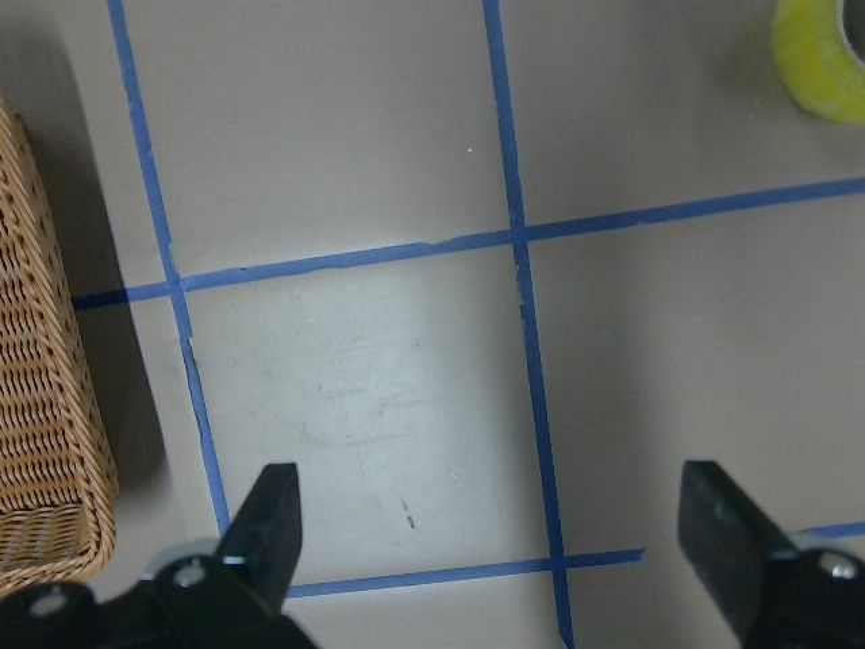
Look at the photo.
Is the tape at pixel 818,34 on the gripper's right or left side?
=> right
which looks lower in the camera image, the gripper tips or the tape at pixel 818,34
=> the gripper tips
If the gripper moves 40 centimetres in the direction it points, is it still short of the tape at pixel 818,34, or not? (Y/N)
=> N
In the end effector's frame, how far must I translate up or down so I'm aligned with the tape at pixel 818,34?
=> 15.5 centimetres up
